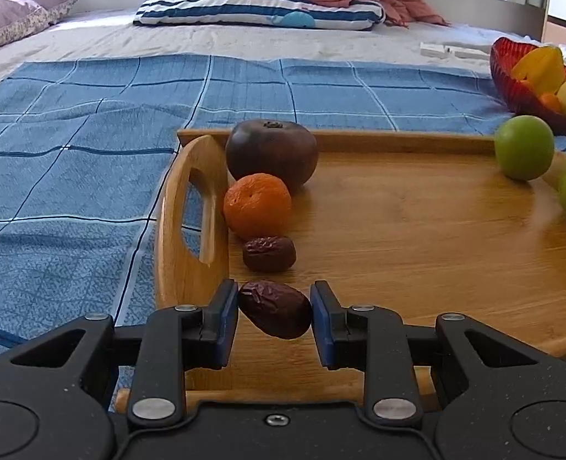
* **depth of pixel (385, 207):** 279 millimeters
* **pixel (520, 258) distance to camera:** 237 millimeters
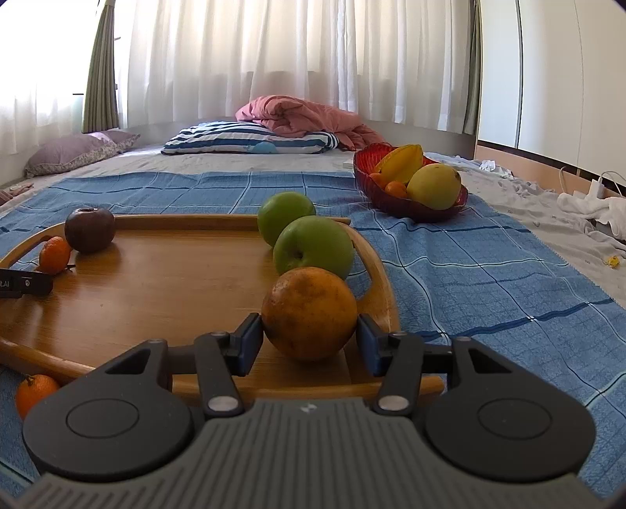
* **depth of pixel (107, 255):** 257 millimeters
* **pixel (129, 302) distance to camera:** 194 millimeters
